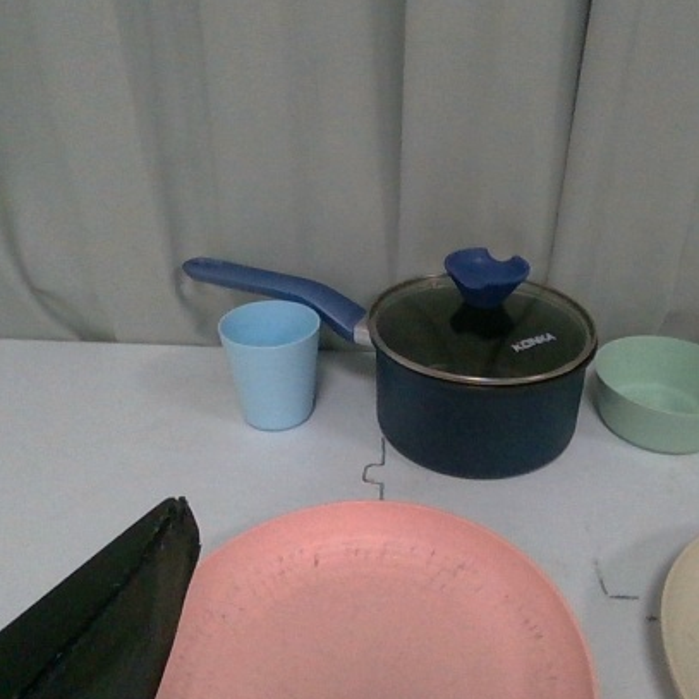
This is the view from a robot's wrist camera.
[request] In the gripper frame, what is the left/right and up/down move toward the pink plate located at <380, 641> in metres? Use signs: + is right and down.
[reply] (-0.018, 0.256)
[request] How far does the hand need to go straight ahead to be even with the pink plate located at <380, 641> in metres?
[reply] 0.174
